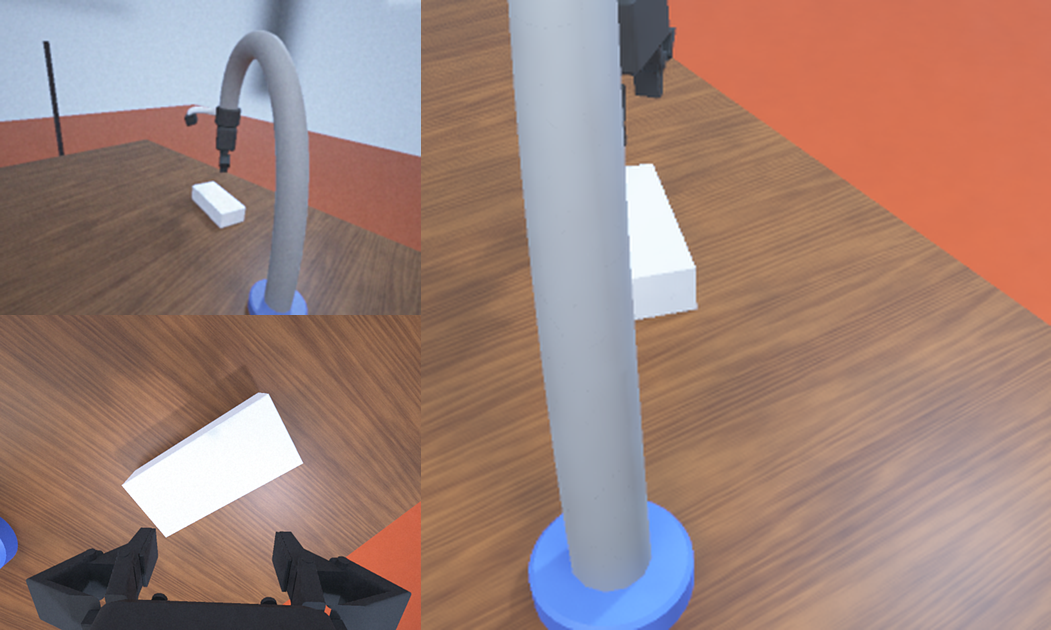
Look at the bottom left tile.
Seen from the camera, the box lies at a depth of 19 cm.
